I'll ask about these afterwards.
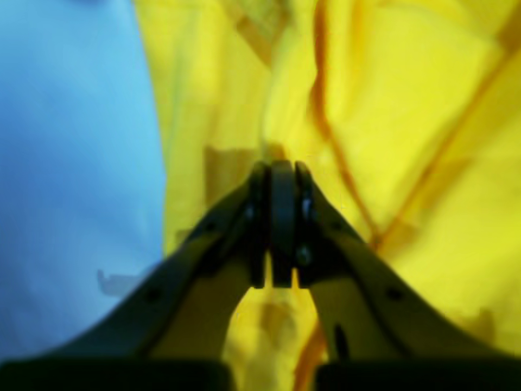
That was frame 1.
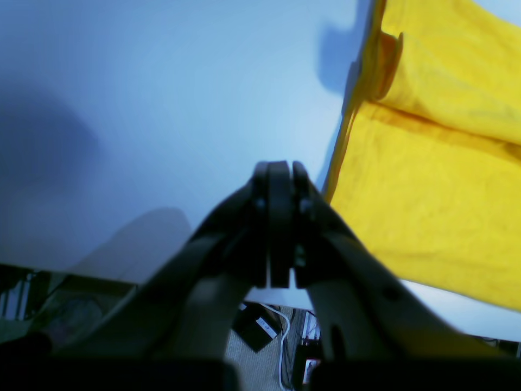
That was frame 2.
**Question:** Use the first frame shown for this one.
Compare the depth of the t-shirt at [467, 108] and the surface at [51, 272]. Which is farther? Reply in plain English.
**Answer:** Comparing the surface at [51, 272] and the t-shirt at [467, 108], the more distant object is the surface at [51, 272].

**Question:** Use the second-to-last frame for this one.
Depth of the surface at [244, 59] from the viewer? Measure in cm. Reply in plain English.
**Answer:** Measured from the camera, the surface at [244, 59] is 13.5cm away.

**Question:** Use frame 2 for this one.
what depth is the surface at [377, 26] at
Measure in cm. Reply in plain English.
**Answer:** The range from the camera to the surface at [377, 26] is 21.1cm.

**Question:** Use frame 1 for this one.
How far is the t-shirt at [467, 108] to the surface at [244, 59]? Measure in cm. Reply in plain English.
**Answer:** The distance of the t-shirt at [467, 108] from the surface at [244, 59] is about 9.9cm.

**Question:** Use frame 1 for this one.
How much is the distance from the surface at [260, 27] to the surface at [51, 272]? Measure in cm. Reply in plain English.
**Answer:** The surface at [51, 272] lies at a distance from the surface at [260, 27] of about 18.7cm.

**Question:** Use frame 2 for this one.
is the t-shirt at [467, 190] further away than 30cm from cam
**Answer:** No.

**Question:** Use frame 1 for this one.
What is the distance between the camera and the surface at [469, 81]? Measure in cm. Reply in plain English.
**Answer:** In camera coordinates, the surface at [469, 81] has a depth of 11.7cm.

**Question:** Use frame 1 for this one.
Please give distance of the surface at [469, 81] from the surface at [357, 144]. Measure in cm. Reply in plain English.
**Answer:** The surface at [357, 144] lies at a distance from the surface at [469, 81] of about 5.1cm.

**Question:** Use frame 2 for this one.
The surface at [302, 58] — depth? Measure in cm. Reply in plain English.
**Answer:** The surface at [302, 58] appears at a camera distance of 20.4cm.

